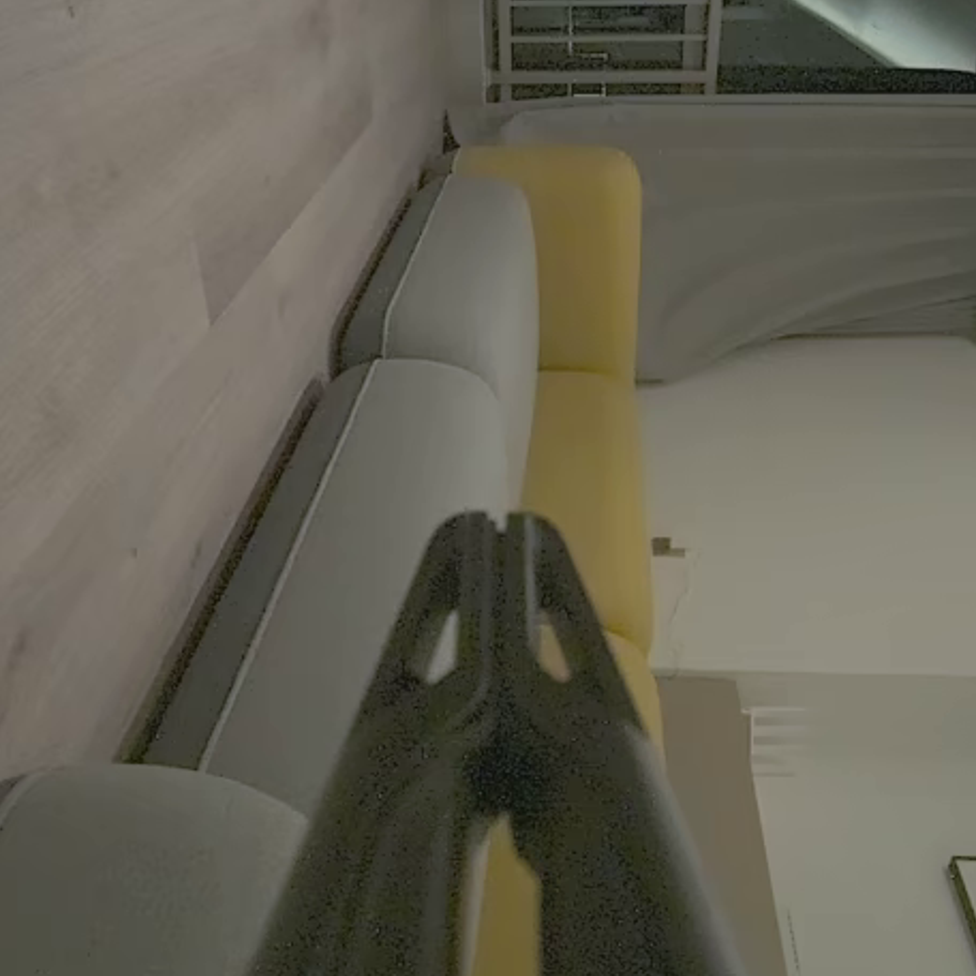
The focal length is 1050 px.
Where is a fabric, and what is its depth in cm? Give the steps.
Pixel: (820, 202)
Edge pixels: (743, 105), (743, 345)
Size in pixels = 345 - 105 = 240 px
True size ≈ 89.9 cm
Depth = focal length · true size / size in pixels = 1050 · 89.9 / 240 = 393.3 cm
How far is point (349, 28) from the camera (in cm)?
226.9
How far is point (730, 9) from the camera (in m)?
4.029
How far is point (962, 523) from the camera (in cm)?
316.6
